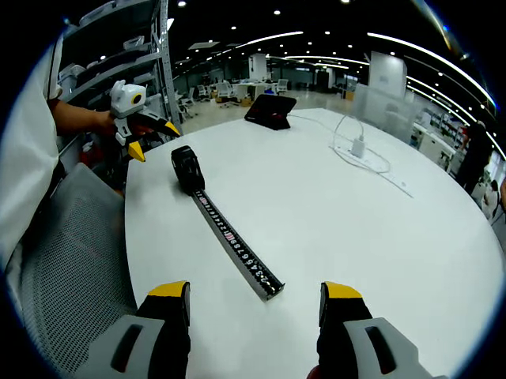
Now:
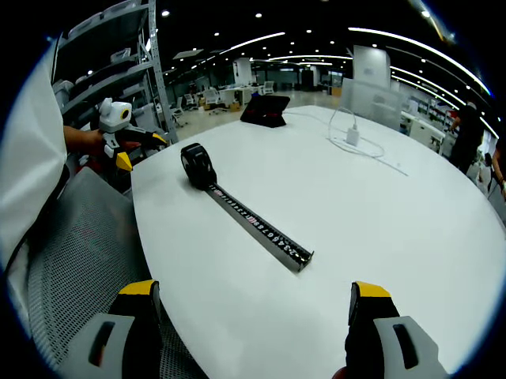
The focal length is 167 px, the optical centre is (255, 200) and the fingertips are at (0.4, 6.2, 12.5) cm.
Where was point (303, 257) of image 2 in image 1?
[274, 286]
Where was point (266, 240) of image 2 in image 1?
[239, 262]
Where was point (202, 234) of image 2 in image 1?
[181, 245]
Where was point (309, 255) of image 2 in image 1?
[280, 285]
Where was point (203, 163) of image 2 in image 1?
[190, 169]
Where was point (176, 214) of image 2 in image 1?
[161, 219]
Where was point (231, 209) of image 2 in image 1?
[212, 222]
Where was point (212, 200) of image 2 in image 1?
[196, 208]
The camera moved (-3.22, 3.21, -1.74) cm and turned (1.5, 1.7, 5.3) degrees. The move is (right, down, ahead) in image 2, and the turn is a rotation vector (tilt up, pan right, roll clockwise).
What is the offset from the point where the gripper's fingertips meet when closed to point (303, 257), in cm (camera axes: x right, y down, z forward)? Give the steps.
Match in image 1: (274, 286)
Lens distortion: too large to triangulate
Depth ≈ 18.5 cm
Right of the camera ≈ 5.7 cm
Down from the camera ≈ 6.7 cm
Offset = (right, down, depth) − fingertips = (5.7, 6.7, 18.5) − (0.4, 6.2, 12.5) = (5.3, 0.5, 6.0) cm
Would closing now pinch that exact spot? no
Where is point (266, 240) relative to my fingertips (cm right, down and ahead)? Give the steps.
Match in image 1: (239, 262)
Lens distortion: small
Corrected for the turn = (239, 262) rotated by (-1.5, -1.7, -5.3) degrees = (240, 269)
Disparity in y = 269 − 240 = 29 px
Pixels from centre = 269 − 200 = 69 px
Depth = (focal length × move down − pixels from centre × move ahead) / disparity = (167 × 3.21 − 69 × (-1.74)) / 29 = (536.07 − (-120.06)) / 29 = 656.13 / 29 = 22.6 cm
Right of the camera = (x − centre x) × depth / focal length = (266 − 255) × 22.6 / 167 = 1.5 cm
Down from the camera = (y − centre y) × depth / focal length = (240 − 200) × 22.6 / 167 = 5.4 cm
Offset = (right, down, depth) − fingertips = (1.5, 5.4, 22.6) − (0.4, 6.2, 12.5) = (1.1, -0.8, 10.1) cm
Would closing now pinch that exact spot? no
